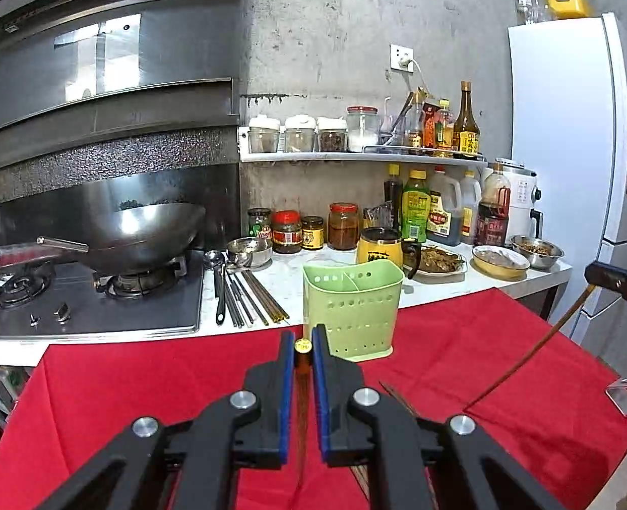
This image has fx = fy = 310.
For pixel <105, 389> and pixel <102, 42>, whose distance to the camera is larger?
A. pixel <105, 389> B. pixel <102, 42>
B.
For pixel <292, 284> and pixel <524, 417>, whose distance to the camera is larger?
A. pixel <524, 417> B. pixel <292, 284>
B.
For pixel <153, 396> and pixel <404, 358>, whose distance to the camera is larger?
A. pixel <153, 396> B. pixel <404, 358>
B.
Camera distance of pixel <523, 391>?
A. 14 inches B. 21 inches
A.
